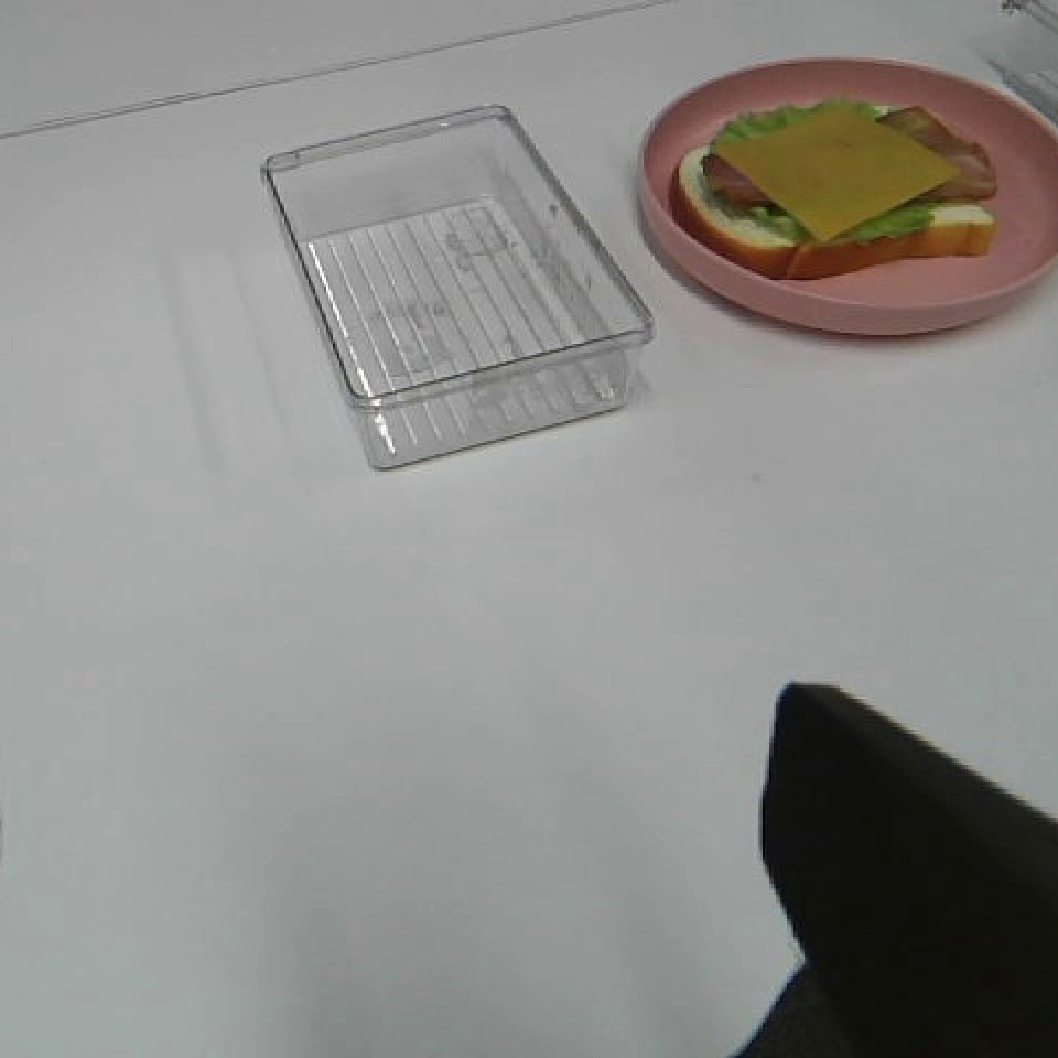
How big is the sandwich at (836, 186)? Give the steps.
Real size: about 15.3 cm
Opposite edges: (673, 209), (990, 165)
Apparent size = sqrt((990 - 673)^2 + (209 - 165)^2) = 320 px
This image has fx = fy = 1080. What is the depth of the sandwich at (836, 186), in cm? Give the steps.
Distance from the camera = focal length * real size / apparent size = 1080 * 15.3 / 320 = 51.6 cm
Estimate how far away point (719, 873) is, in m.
0.35
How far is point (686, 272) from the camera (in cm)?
55.1
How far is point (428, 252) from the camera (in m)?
0.57
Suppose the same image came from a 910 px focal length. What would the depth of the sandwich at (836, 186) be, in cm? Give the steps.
Distance from the camera = focal length * real size / apparent size = 910 * 15.3 / 320 = 43.5 cm
